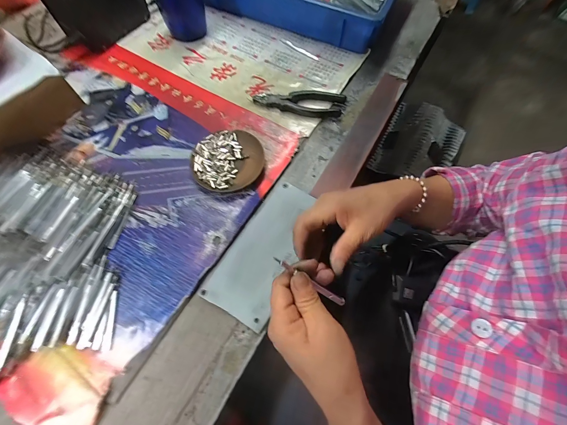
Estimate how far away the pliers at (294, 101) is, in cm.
46.8
